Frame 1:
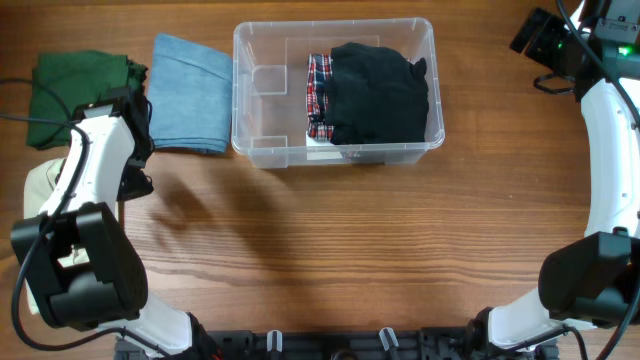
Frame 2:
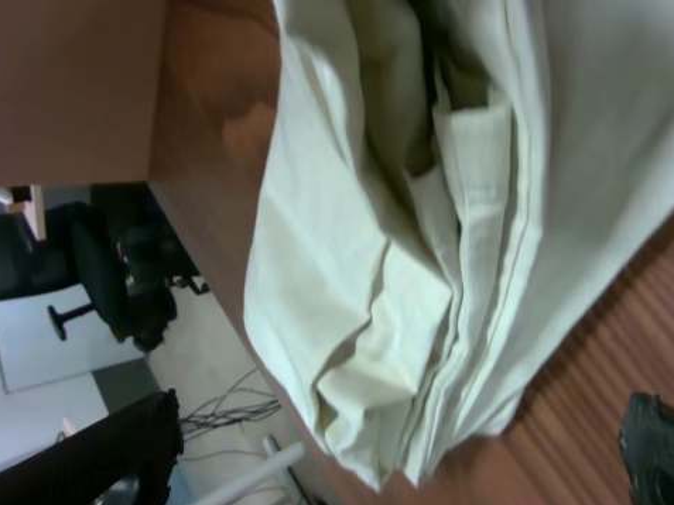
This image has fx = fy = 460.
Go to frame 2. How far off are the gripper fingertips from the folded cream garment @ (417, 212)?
Roughly 2.3 inches.
